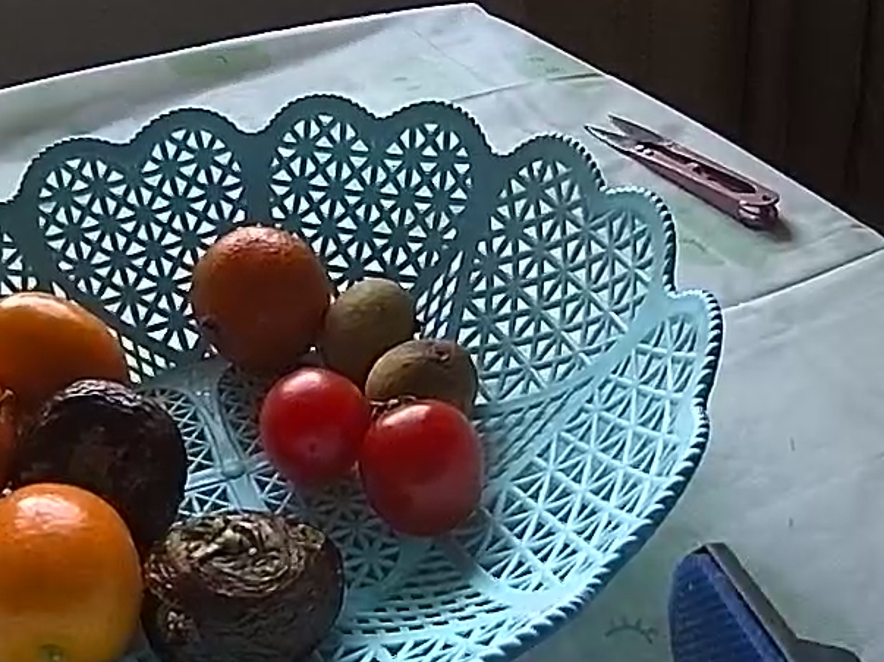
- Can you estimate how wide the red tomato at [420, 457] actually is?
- 2.7 cm
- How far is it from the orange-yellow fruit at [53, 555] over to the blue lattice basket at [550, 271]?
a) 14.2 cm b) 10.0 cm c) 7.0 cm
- a) 14.2 cm
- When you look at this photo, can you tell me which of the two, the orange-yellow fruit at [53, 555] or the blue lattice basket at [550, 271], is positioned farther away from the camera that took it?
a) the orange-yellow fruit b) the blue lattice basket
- b) the blue lattice basket
